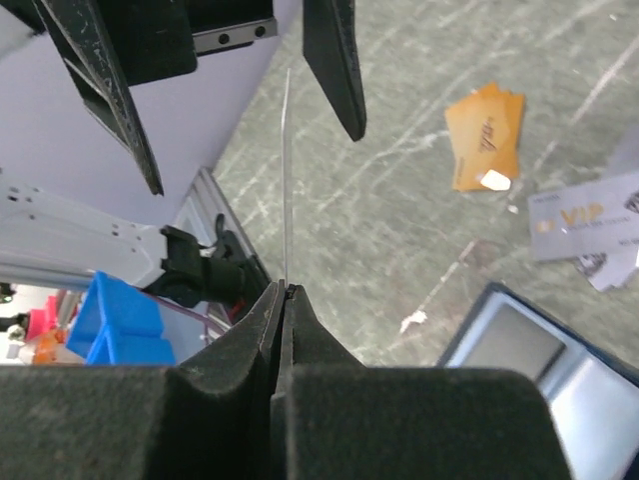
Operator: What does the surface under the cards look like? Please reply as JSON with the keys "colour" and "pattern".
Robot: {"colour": "grey", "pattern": "speckled with pale streaks"}
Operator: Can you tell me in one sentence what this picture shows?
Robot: A dark gripper hangs over a speckled grey surface with orange cards, silvery cards marked VIP and a dark-edged tray-like object on it, while a bright blue plastic item and other equipment sit off to the left.
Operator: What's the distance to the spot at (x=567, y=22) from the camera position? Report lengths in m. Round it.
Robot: around 0.37m
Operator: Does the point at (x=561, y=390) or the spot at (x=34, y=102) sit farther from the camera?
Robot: the spot at (x=34, y=102)
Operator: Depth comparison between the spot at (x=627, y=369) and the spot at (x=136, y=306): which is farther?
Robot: the spot at (x=136, y=306)
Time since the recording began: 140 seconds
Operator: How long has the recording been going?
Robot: It has been going for 140 seconds.
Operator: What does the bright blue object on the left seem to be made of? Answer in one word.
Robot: Plastic
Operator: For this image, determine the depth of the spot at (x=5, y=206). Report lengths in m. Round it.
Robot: around 0.39m
